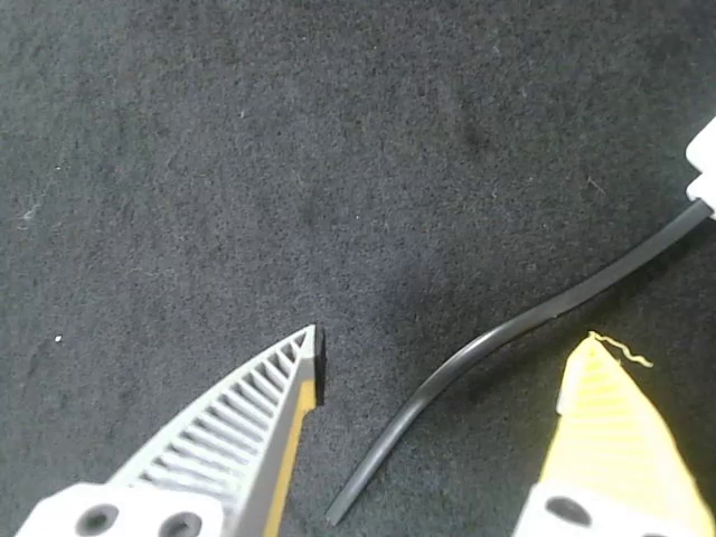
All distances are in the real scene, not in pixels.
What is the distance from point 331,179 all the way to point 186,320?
0.067 meters

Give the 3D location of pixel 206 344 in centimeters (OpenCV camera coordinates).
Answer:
(-4.6, 2.7, 16.7)

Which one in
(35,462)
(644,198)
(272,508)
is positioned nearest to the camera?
(272,508)

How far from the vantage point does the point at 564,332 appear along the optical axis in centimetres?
13.7

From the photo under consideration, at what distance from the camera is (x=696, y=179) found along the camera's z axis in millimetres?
126

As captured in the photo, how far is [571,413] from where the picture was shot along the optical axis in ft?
0.319

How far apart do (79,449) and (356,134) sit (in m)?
0.142

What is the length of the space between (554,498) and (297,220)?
11.2 centimetres

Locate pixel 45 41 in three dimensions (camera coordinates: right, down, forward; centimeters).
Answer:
(-12.0, -8.8, 20.3)

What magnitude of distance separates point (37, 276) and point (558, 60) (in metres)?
0.192

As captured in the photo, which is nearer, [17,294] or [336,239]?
[336,239]

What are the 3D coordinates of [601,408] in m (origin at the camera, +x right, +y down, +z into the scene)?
(0.048, 0.027, 0.095)

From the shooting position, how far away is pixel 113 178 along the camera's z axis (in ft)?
0.608

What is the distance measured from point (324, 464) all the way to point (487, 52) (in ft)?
0.432

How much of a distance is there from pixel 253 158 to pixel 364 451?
9.9 centimetres

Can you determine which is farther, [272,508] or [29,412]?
[29,412]

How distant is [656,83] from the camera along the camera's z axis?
0.138m

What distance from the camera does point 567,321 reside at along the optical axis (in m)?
0.137

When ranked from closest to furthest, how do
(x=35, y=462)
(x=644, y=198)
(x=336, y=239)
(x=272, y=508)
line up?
(x=272, y=508) → (x=644, y=198) → (x=336, y=239) → (x=35, y=462)

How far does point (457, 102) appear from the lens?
153mm

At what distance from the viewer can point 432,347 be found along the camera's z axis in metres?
0.146

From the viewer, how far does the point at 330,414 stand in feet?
0.500

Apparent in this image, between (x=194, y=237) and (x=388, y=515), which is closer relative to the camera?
(x=388, y=515)
